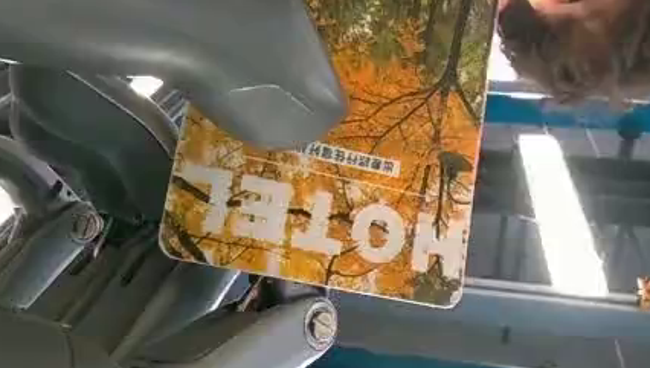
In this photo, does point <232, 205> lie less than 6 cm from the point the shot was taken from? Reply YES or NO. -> NO
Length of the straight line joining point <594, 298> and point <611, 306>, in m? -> approx. 0.060 m
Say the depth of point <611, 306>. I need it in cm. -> approx. 238.6 cm
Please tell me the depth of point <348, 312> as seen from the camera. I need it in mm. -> approx. 2630 mm
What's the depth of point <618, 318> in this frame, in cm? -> approx. 239.4 cm
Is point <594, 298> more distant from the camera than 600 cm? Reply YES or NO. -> NO
